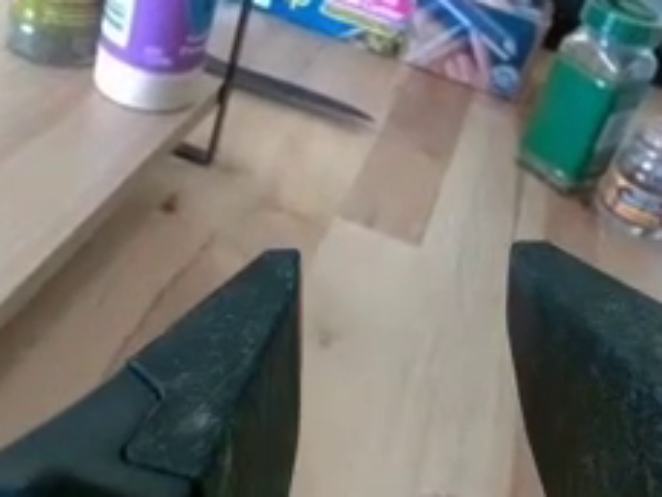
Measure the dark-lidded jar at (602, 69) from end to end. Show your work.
Real size ≈ 10.8 cm
Endpoints: (547, 180), (637, 1)
Apparent size = sqrt((637 - 547)^2 + (180 - 1)^2) = 200 px
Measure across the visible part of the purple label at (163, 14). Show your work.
Real size ≈ 4.5 cm
Endpoints: (104, 4), (209, 23)
Apparent size = sqrt((209 - 104)^2 + (23 - 4)^2) = 107 px
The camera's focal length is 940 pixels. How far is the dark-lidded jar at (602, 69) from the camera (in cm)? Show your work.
Depth = focal length * real size / apparent size = 940 * 10.8 / 200 = 50.8 cm
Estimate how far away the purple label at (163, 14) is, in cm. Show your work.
Depth = focal length * real size / apparent size = 940 * 4.5 / 107 = 39.5 cm
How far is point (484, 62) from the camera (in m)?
0.613
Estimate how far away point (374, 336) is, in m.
0.383
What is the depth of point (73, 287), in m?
0.364
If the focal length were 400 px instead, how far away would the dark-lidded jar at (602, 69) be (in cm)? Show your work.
Depth = focal length * real size / apparent size = 400 * 10.8 / 200 = 21.6 cm
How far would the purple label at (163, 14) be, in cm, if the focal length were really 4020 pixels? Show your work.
Depth = focal length * real size / apparent size = 4020 * 4.5 / 107 = 169.1 cm
